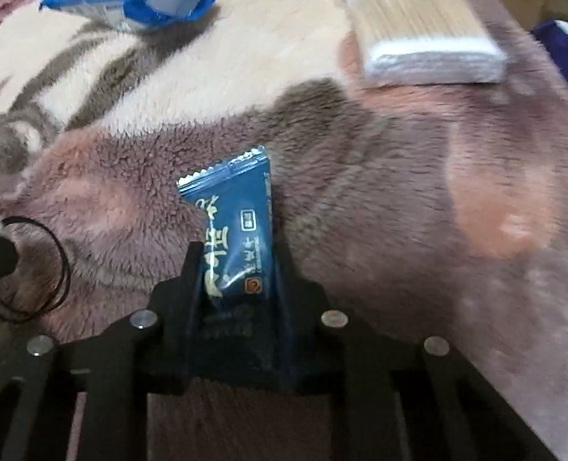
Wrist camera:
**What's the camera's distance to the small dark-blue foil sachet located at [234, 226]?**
~0.109 m

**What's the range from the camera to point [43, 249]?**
~0.153 m

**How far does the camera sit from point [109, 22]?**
~0.177 m

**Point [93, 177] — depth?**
~0.160 m

